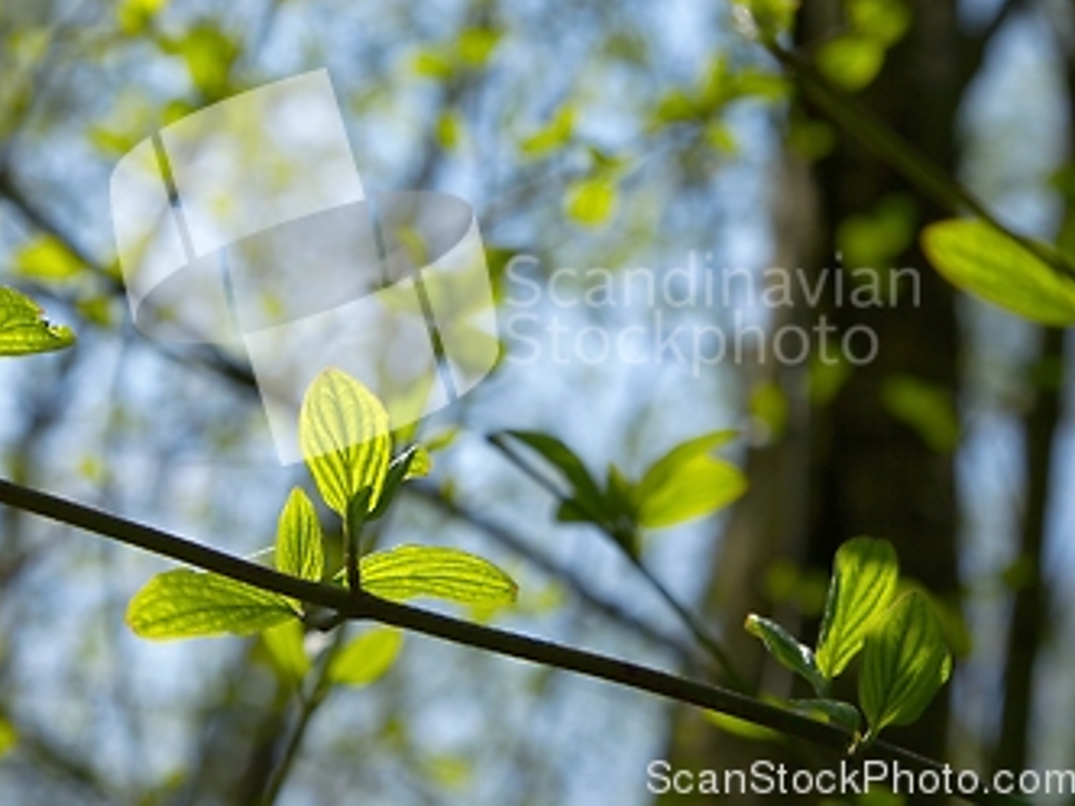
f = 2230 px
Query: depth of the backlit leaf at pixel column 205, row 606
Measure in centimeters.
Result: 29.9 centimeters
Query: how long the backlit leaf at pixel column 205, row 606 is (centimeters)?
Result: 2.2 centimeters
